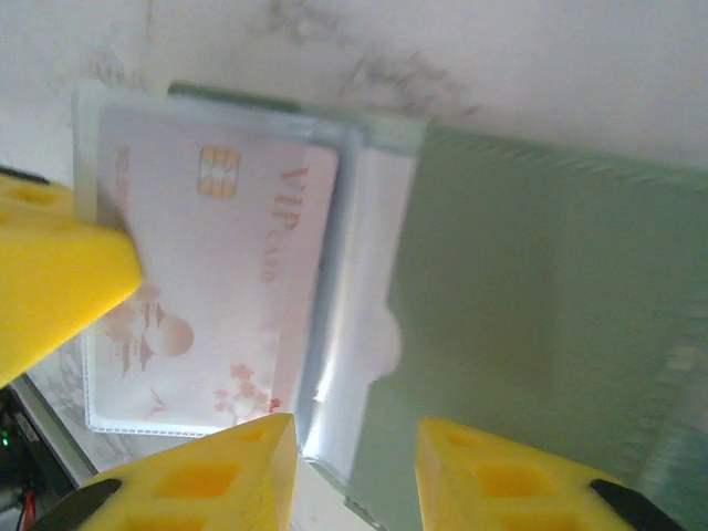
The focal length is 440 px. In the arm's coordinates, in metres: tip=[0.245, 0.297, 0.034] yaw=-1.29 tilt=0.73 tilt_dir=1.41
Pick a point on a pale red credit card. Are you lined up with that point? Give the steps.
Pale red credit card: pixel (210, 277)
Where the gripper would land if lowered straight down: (395, 412)
Gap right in the image ≈ -0.043 m
Gap up in the image ≈ 0.031 m
Image right, in the arm's axes = (cos(yaw), sin(yaw)) = (cos(-1.29), sin(-1.29)) = (0.277, -0.961)
Image up, in the arm's axes = (-sin(yaw), cos(yaw)) = (0.961, 0.277)
Move = gap right × image right + gap up × image up = -0.043 × (0.277, -0.961) + 0.031 × (0.961, 0.277) = (0.018, 0.050) m
New position = tip + move = (0.245, 0.297) + (0.018, 0.050) = (0.263, 0.347) m
Distance to move = √(0.018² + 0.050²) = 0.053 m
Lined up (within 0.02 m)? 0.053 ≥ 0.02, so no
